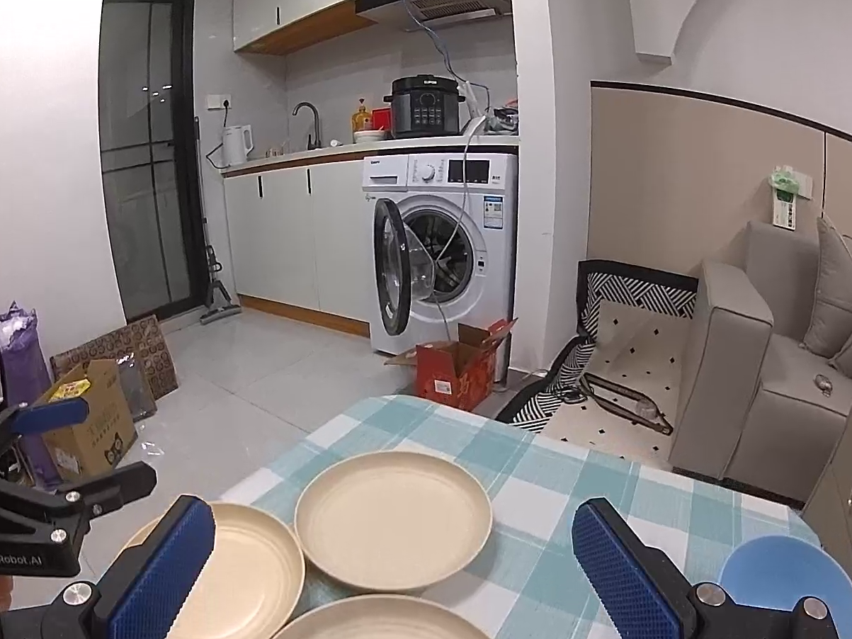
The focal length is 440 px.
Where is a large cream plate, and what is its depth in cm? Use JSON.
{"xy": [391, 518], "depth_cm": 44.0}
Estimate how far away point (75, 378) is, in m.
1.177
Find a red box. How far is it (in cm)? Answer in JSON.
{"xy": [453, 372], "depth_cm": 134.0}
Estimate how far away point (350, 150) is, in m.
1.643
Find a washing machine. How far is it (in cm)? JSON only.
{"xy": [469, 241], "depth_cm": 142.5}
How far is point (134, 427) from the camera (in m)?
1.336
